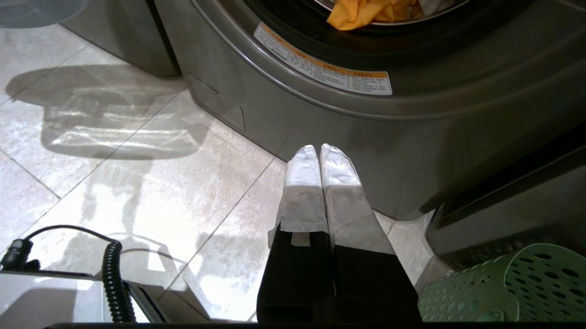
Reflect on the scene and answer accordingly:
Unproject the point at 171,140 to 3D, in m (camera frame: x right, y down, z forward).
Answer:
(-0.324, -0.068, 0.766)

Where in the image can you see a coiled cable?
(112, 279)

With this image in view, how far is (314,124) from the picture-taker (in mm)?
549

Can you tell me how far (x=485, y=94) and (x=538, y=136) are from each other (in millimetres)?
83

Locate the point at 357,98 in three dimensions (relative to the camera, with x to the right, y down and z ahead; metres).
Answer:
(0.098, -0.108, 0.470)

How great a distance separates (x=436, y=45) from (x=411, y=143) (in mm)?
149

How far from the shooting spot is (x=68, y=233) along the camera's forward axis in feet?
2.137

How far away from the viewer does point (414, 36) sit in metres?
0.411

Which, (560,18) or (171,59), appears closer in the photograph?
(560,18)

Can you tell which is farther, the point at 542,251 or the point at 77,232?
the point at 77,232

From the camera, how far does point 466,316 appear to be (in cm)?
40.6

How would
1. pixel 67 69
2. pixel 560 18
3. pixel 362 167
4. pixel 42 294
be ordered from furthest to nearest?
pixel 67 69 → pixel 362 167 → pixel 42 294 → pixel 560 18

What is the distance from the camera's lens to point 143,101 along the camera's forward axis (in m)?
0.806

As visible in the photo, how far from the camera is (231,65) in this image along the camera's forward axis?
0.543 m

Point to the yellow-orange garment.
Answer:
(361, 12)

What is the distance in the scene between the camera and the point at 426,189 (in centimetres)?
55.2

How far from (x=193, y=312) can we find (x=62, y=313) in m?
0.280

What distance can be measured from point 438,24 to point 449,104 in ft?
0.373

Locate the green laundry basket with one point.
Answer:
(503, 288)

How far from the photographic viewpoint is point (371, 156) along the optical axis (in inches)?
21.55
